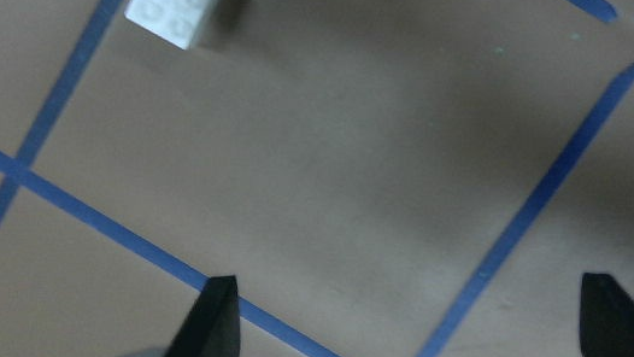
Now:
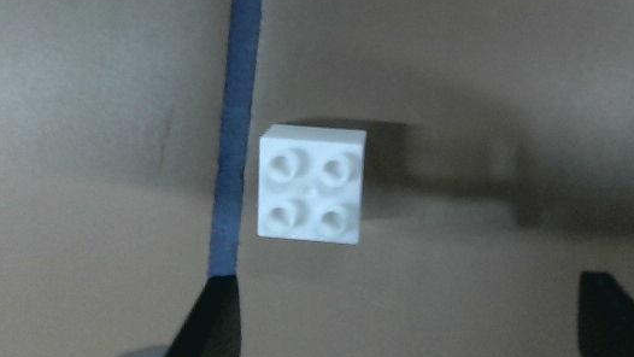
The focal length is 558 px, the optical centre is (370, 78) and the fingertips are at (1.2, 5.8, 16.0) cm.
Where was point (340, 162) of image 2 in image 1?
out of view
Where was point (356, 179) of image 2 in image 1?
[199, 8]
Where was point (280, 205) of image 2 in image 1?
[146, 4]
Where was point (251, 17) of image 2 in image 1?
out of view
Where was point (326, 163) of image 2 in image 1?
out of view
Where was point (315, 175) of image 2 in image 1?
out of view
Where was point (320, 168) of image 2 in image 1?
out of view
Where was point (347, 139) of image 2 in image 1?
out of view
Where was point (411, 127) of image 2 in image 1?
[252, 1]
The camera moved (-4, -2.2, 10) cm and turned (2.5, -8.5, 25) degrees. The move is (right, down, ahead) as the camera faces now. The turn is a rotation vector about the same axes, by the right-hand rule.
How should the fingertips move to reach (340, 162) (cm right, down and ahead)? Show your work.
In image 1: out of view, so can't triangulate
Depth by eye ≈ 16.0 cm
Right of the camera = (x - centre x) · depth / focal length = (340 - 370) · 16.0 / 558 = -0.9 cm
Down from the camera = (y - centre y) · depth / focal length = (162 - 78) · 16.0 / 558 = 2.4 cm
Offset = (right, down, depth) - fingertips = (-0.9, 2.4, 16.0) - (1.2, 5.8, 16.0) = (-2.1, -3.4, 0.0) cm
Would closing now pinch that exact spot? no
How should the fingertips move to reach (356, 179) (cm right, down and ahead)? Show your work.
In image 1: (199, 8)
Lens distortion: small
Corrected for the turn = (199, 8) rotated by (-2.5, 8.5, -25) degrees = (276, 92)
Parallax in y = 92 - 179 = -87 px
Pixels from centre = 92 - 78 = 14 px
Depth = (focal length · move down - pixels from centre · move ahead) / parallax = (558 · (-2.2) - 14 · 10) / (-87) = (-1227.6 - 140) / (-87) = -1367.6 / (-87) = 15.7 cm
Right of the camera = (x - centre x) · depth / focal length = (356 - 370) · 15.7 / 558 = -0.4 cm
Down from the camera = (y - centre y) · depth / focal length = (179 - 78) · 15.7 / 558 = 2.8 cm
Offset = (right, down, depth) - fingertips = (-0.4, 2.8, 15.7) - (1.2, 5.8, 16.0) = (-1.6, -3.0, -0.3) cm
Would closing now pinch that exact spot? no
